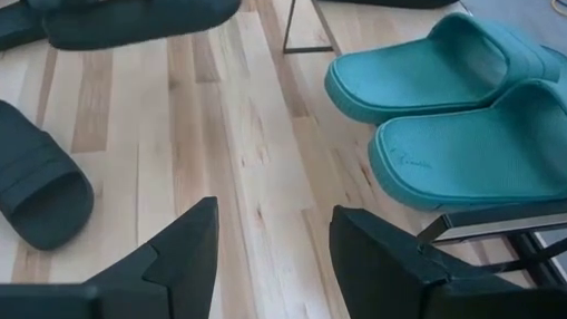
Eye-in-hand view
If the black slide at [29, 175] had been mistakenly moved to exactly where the dark slide at [179, 5] is, which way would it need to go back in the image, left or right? Answer in JSON.
Answer:
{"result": "left"}
Which half of a mirrored copy of this photo contains the teal slide at [447, 73], right or left? Answer in JSON.
Answer:
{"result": "left"}
If y increases upward from the bottom of the image, is the y of the black slide at [29, 175] minus the y of the teal slide at [447, 73] negative or positive? Answer in JSON.
Answer:
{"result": "negative"}
If a wiper moved rightward across the whole photo, which would it pass later, the black slide at [29, 175] or the teal slide at [447, 73]? Answer in JSON.
Answer:
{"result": "the teal slide"}
To centre the dark slide at [179, 5] in the photo, should the dark slide at [179, 5] be slid left or right, as seen from the camera? Answer in JSON.
Answer:
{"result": "right"}
Which of the teal slide at [447, 73] or the black slide at [29, 175] sits with a smaller gap to the image's lower border? Answer in JSON.
Answer:
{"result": "the black slide"}
